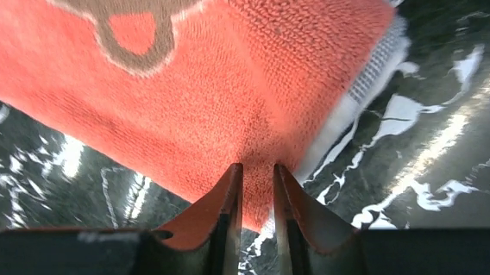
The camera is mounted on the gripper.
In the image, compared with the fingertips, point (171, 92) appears higher.
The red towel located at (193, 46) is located 2.3 inches from the end effector's fingertips.
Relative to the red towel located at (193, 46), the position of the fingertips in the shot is lower.
